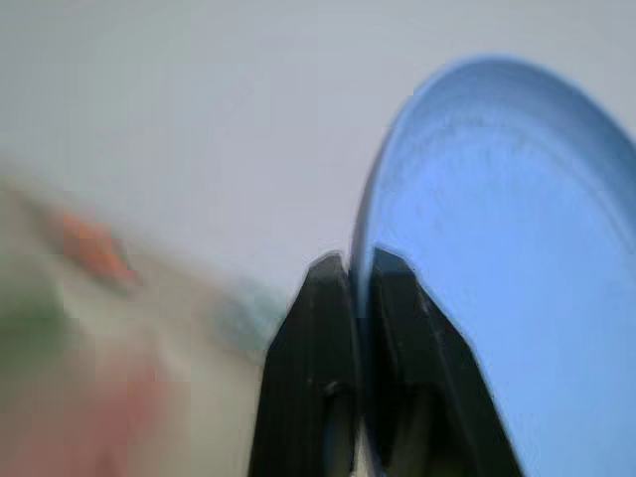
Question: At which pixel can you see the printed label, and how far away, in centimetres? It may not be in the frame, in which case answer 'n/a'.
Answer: n/a

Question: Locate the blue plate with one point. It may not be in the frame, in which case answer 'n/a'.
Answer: (497, 247)

